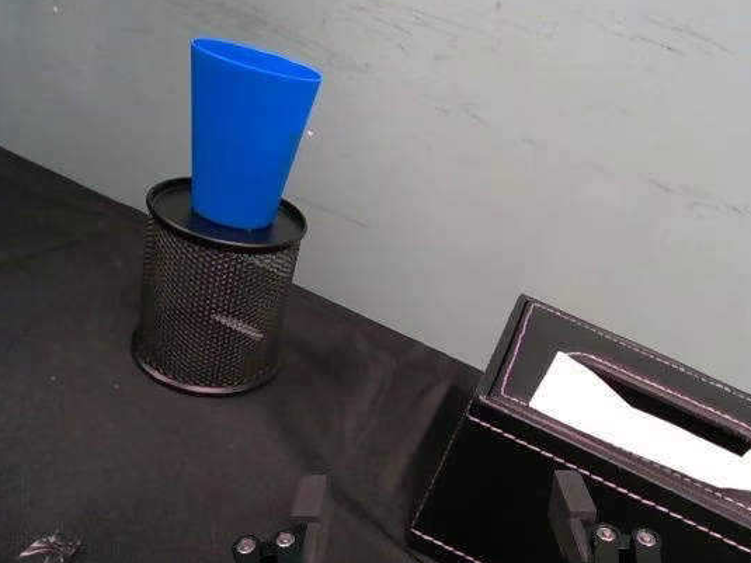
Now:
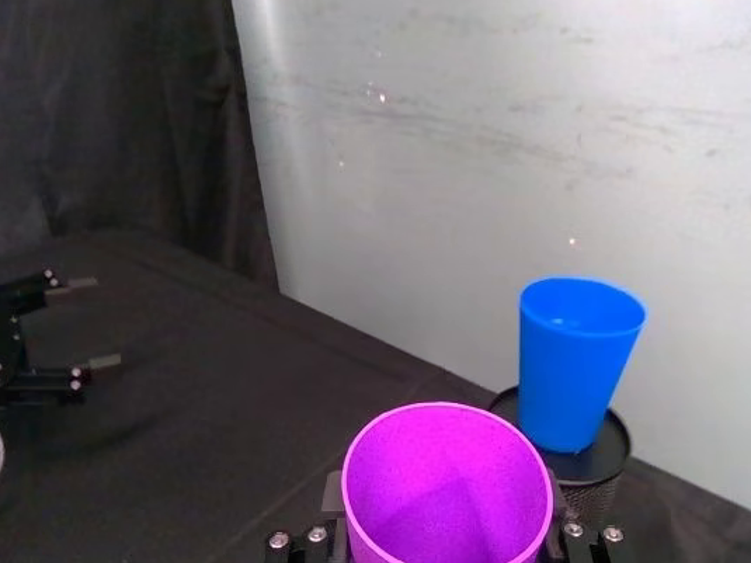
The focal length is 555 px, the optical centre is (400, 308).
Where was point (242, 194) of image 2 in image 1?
out of view
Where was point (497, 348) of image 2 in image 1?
hidden
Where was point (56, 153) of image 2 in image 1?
out of view
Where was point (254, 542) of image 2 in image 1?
out of view
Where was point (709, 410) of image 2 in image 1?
[418, 309]
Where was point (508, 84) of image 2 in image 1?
out of view
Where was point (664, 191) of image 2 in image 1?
[395, 90]
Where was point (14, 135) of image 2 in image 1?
out of view
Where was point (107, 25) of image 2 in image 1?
out of view
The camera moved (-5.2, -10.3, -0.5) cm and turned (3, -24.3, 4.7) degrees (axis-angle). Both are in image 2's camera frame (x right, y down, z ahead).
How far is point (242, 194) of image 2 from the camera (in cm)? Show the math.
Match in image 1: out of view, so can't triangulate
Estimated depth ≈ 93.3 cm
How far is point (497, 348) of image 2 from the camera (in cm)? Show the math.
Match in image 1: hidden, so can't triangulate
Estimated depth ≈ 86.8 cm
